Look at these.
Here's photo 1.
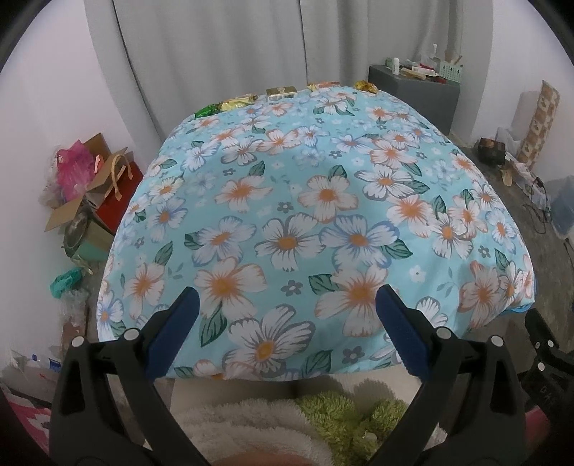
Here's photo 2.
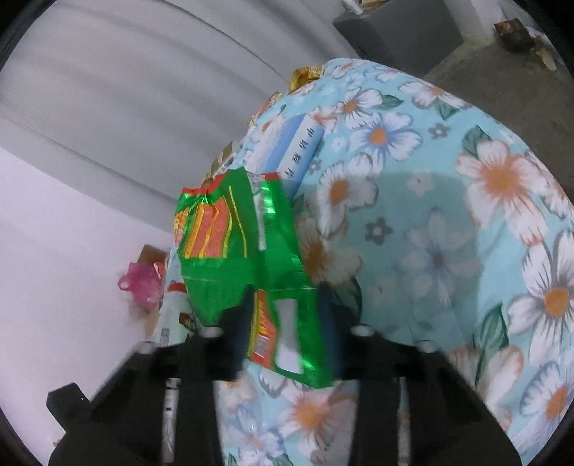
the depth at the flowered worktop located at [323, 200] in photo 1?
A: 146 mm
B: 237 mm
B: 237 mm
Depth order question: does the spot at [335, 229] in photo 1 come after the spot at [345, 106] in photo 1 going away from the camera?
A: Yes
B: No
B: No
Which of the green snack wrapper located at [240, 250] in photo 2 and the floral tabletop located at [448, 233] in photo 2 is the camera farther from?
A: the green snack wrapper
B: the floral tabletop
A: the green snack wrapper
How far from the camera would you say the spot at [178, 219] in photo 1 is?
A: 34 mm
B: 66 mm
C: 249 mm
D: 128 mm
C: 249 mm
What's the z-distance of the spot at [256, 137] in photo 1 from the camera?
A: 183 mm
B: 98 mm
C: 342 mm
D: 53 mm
C: 342 mm
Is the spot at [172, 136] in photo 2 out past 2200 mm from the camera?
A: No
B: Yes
A: No
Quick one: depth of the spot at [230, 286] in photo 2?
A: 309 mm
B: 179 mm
B: 179 mm
